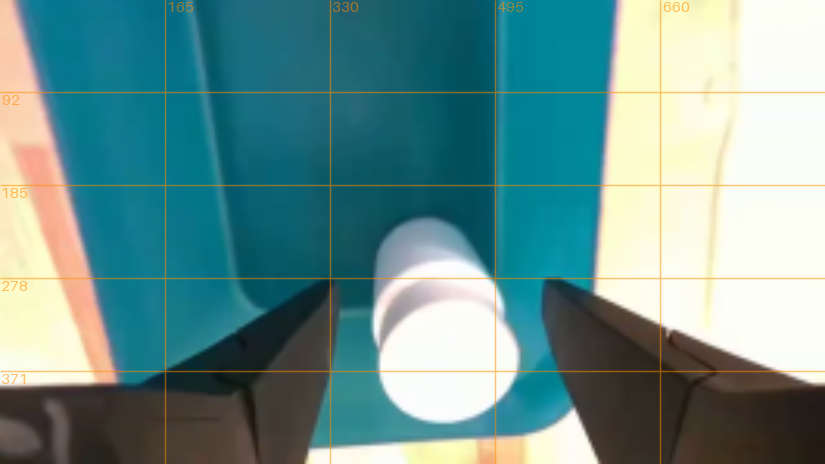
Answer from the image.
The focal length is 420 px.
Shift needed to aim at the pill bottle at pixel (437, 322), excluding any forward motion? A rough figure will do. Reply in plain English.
Go 4 millimeters to the left and 2 millimeters down.
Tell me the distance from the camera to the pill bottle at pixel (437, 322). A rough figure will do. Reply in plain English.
The camera is 103 millimeters from the pill bottle at pixel (437, 322).
